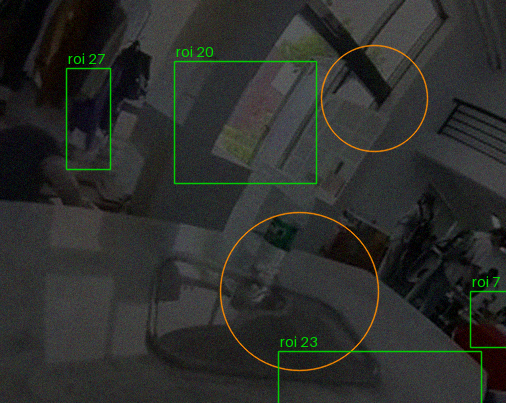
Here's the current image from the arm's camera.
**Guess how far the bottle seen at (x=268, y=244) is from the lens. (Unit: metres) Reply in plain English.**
The range from the camera to the bottle seen at (x=268, y=244) is 0.61 m.

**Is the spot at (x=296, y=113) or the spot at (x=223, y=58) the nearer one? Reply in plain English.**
Between the spot at (x=296, y=113) and the spot at (x=223, y=58), the lens is nearest to the spot at (x=223, y=58).

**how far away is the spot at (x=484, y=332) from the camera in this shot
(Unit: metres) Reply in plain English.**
The camera is separated from the spot at (x=484, y=332) by 1.13 m.

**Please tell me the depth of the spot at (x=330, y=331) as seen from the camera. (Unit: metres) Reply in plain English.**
Along the camera's viewing axis, the spot at (x=330, y=331) is 0.48 m out.

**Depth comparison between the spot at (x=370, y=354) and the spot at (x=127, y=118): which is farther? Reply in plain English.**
Between the spot at (x=370, y=354) and the spot at (x=127, y=118), the one lying at greater depth is the spot at (x=127, y=118).

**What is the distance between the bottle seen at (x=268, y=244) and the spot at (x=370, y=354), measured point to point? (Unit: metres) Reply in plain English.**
Measured in 3D, the distance from the bottle seen at (x=268, y=244) to the spot at (x=370, y=354) is 0.30 m.

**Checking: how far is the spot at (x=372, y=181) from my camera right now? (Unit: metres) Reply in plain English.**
Along the camera's viewing axis, the spot at (x=372, y=181) is 4.59 m out.

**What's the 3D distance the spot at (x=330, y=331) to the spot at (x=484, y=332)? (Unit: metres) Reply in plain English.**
As the crow flies, the spot at (x=330, y=331) to the spot at (x=484, y=332) is 1.35 m.

